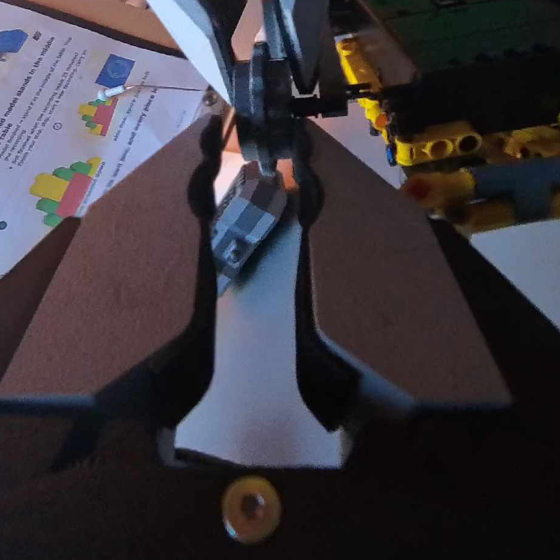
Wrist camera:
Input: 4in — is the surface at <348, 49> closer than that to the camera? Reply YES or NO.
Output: NO
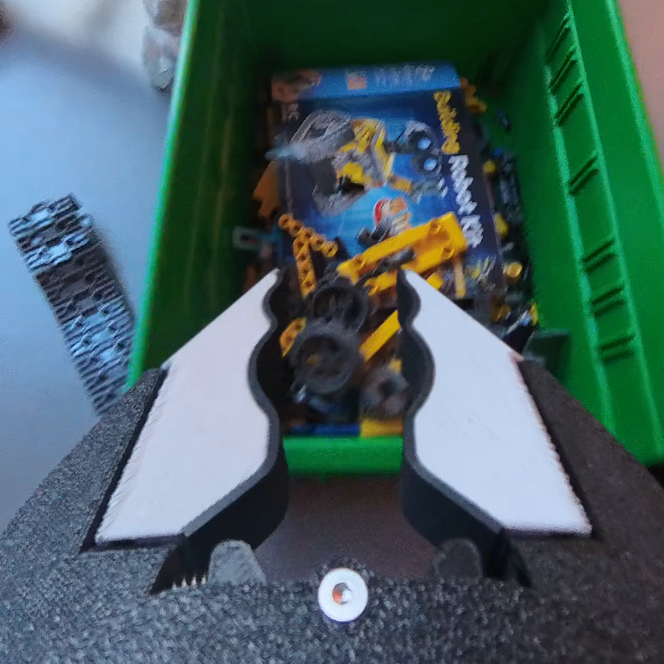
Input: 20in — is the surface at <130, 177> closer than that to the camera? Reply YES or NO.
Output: YES
